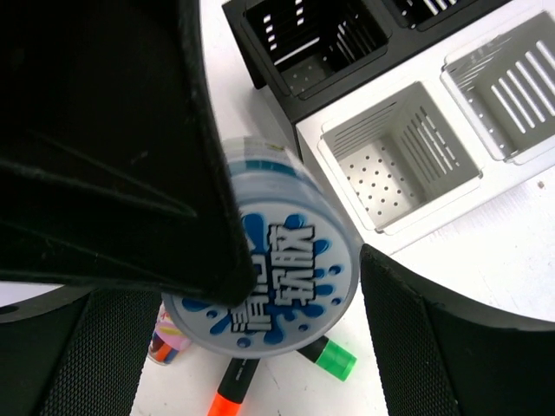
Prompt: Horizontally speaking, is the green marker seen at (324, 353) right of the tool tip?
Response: Yes

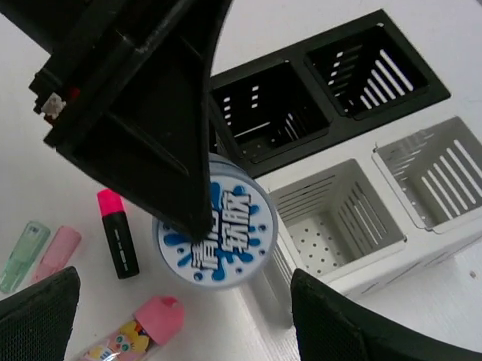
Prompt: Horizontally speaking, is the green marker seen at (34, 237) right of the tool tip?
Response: No

